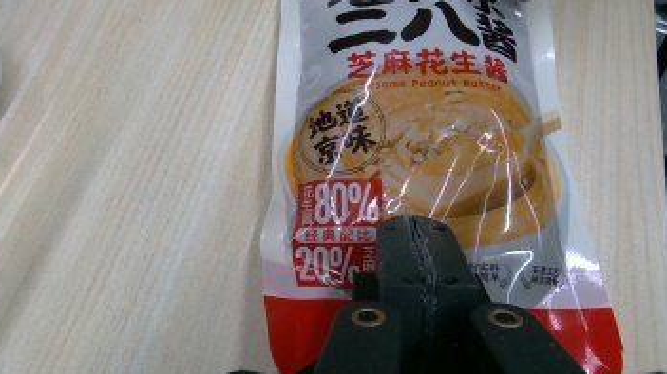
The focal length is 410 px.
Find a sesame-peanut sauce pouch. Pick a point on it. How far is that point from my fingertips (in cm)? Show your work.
Where the fingertips would meet: pixel (409, 253), depth ≈ 11.4 cm
Sesame-peanut sauce pouch: pixel (428, 141), depth ≈ 10.7 cm
Forward = object depth − fingertip depth = 10.7 − 11.4 = -0.7 cm
Right of the fingertips ≈ 0.4 cm
Down from the fingertips ≈ -2.9 cm
Distance = √(forward² + right² + down²) = √((-0.7)² + 0.4² + (-2.9)²) = 3.0 cm
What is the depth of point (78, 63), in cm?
12.4
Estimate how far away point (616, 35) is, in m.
0.156
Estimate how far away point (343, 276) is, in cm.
9.3
